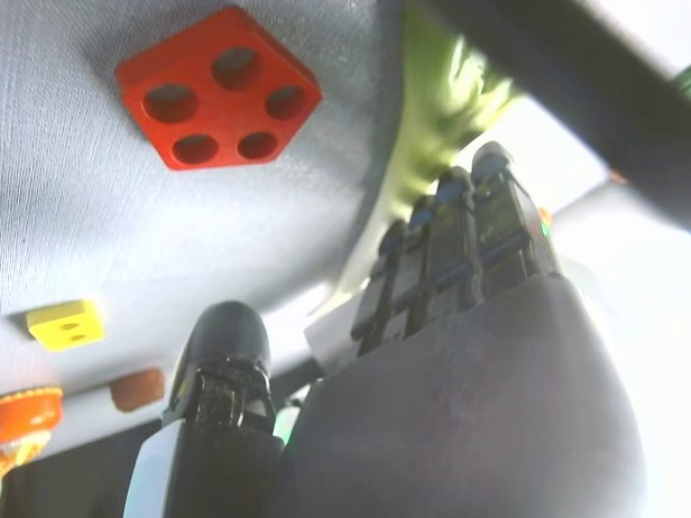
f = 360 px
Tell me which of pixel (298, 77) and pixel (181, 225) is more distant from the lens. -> pixel (181, 225)
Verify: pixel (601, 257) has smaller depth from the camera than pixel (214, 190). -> no
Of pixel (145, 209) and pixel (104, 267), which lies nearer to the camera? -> pixel (145, 209)
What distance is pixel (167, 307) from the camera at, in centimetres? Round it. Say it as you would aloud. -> twenty-three centimetres
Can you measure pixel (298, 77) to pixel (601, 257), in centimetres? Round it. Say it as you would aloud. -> fifty-one centimetres
